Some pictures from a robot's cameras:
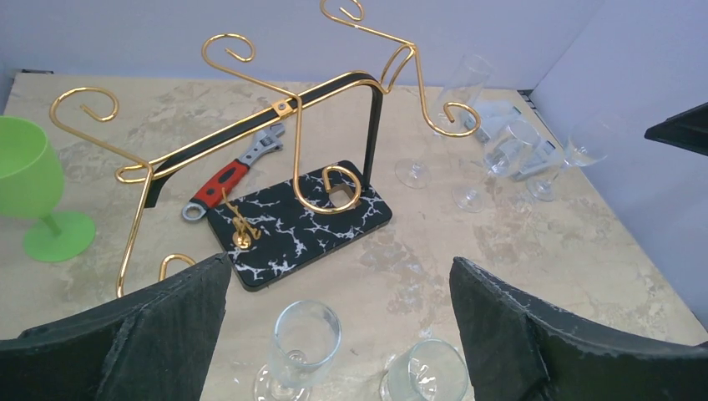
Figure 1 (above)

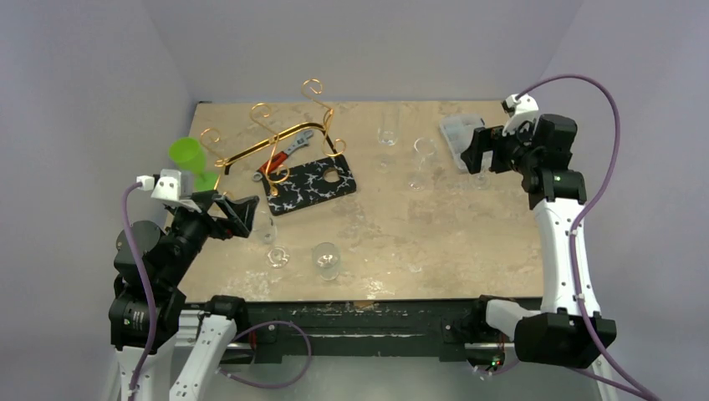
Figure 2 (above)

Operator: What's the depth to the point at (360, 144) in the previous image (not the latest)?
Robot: The point at (360, 144) in the previous image (not the latest) sits about 70.6 centimeters away.
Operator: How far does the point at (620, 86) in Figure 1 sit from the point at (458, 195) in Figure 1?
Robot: They're about 50.1 centimeters apart.
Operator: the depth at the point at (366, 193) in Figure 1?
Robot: It's about 60.9 centimeters away.
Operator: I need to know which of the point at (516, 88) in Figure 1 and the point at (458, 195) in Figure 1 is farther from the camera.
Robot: I'd go with the point at (516, 88) in Figure 1.
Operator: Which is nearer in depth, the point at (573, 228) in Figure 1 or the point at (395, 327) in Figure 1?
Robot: The point at (395, 327) in Figure 1, by the look of it.
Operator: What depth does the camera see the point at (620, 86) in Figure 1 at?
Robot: 81.9 centimeters.
